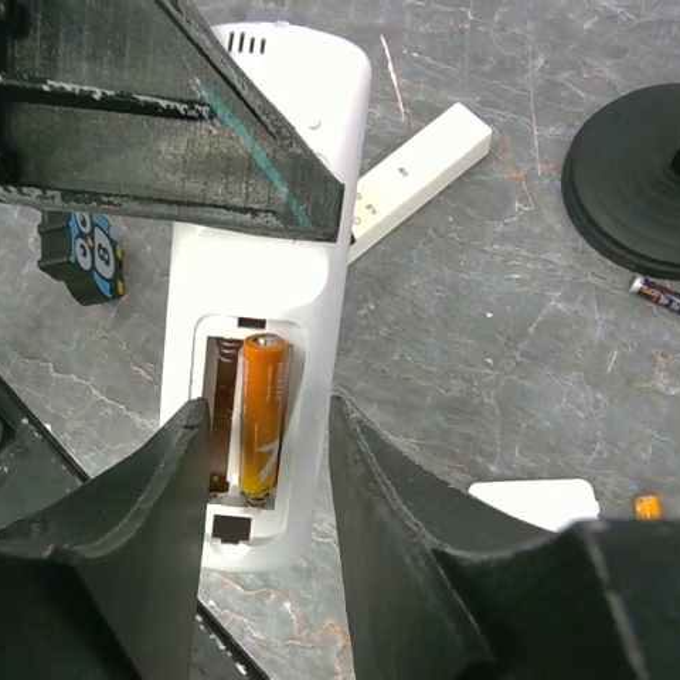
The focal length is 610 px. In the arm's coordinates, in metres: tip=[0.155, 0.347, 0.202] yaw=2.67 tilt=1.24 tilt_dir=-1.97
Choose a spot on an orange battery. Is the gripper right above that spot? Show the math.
Orange battery: at (262, 354)
Spot straight below the gripper: (269, 412)
Error right in the image: about 0.001 m
Error up in the image: about 0.012 m
Image right, in the arm's axes = (cos(yaw), sin(yaw)) = (cos(2.67), sin(2.67)) = (-0.891, 0.454)
Image up, in the arm's axes = (-sin(yaw), cos(yaw)) = (-0.454, -0.891)
Move = error right * image right + error up * image up = 0.001 * (-0.891, 0.454) + 0.012 * (-0.454, -0.891) = (-0.006, -0.010) m
New position = tip + move = (0.155, 0.347) + (-0.006, -0.010) = (0.149, 0.337) m
Distance to move = sqrt((-0.006)^2 + (-0.010)^2) = 0.012 m
Lined up (within 0.02 m)? 0.012 < 0.02, so yes
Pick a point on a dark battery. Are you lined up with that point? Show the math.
Dark battery: at (646, 289)
Spot straight below the gripper: (269, 412)
Error right in the image: about 0.160 m
Error up in the image: about 0.097 m
Image right, in the arm's axes = (cos(yaw), sin(yaw)) = (cos(2.67), sin(2.67)) = (-0.891, 0.454)
Image up, in the arm's axes = (-sin(yaw), cos(yaw)) = (-0.454, -0.891)
Move = error right * image right + error up * image up = 0.160 * (-0.891, 0.454) + 0.097 * (-0.454, -0.891) = (-0.187, -0.014) m
New position = tip + move = (0.155, 0.347) + (-0.187, -0.014) = (-0.032, 0.333) m
Distance to move = sqrt((-0.187)^2 + (-0.014)^2) = 0.188 m
Lined up (within 0.02 m)? 0.188 >= 0.02, so no
